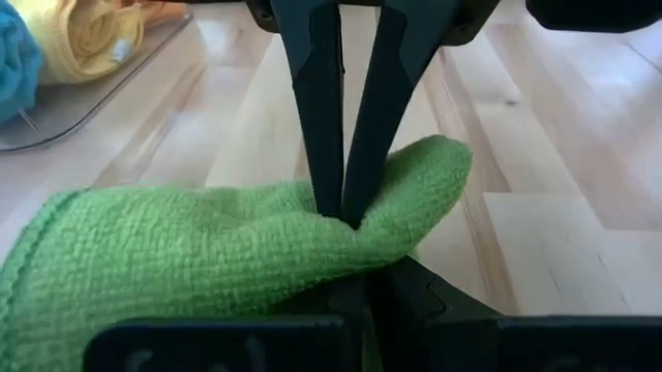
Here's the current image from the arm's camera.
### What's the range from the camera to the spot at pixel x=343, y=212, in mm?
approx. 81mm

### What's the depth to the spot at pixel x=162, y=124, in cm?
approx. 20.3cm

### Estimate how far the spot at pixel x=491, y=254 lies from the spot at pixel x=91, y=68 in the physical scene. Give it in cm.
approx. 27.5cm

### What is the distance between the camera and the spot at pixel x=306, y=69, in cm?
approx. 7.8cm

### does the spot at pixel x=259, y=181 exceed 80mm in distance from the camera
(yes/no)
yes

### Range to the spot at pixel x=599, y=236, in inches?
approx. 5.2in

